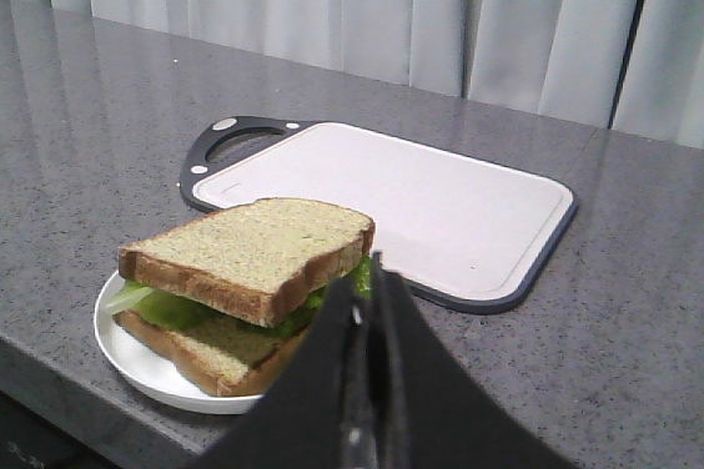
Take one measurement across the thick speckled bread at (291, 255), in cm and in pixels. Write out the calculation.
True size ≈ 13.3 cm
Edges: (164, 289), (372, 234)
Size in pixels = √((372 − 164)² + (289 − 234)²) = 215 px
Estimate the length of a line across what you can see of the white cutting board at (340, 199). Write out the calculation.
True size ≈ 31.1 cm
Edges: (224, 168), (547, 255)
Size in pixels = √((547 − 224)² + (255 − 168)²) = 335 px
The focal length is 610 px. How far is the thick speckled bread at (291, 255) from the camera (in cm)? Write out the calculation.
Depth = focal length × true size ÷ size in pixels = 610 × 13.3 ÷ 215 = 37.7 cm
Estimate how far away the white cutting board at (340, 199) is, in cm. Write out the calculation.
Depth = focal length × true size ÷ size in pixels = 610 × 31.1 ÷ 335 = 56.6 cm
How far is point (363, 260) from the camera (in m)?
0.394
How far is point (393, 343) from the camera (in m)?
0.087
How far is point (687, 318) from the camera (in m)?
0.436
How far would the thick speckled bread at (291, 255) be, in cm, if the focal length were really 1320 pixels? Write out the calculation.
Depth = focal length × true size ÷ size in pixels = 1320 × 13.3 ÷ 215 = 81.7 cm
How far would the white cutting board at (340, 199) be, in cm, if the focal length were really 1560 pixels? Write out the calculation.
Depth = focal length × true size ÷ size in pixels = 1560 × 31.1 ÷ 335 = 144.8 cm
